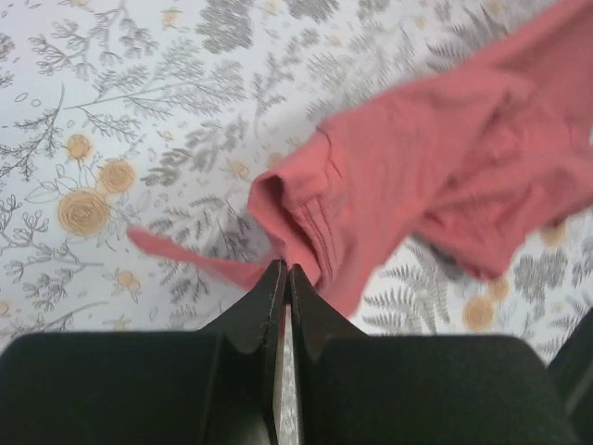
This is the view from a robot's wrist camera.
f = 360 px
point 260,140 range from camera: 35 cm.
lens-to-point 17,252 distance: 29 cm.
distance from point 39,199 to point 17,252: 5 cm.
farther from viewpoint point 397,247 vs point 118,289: Point 397,247.
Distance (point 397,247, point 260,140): 17 cm.
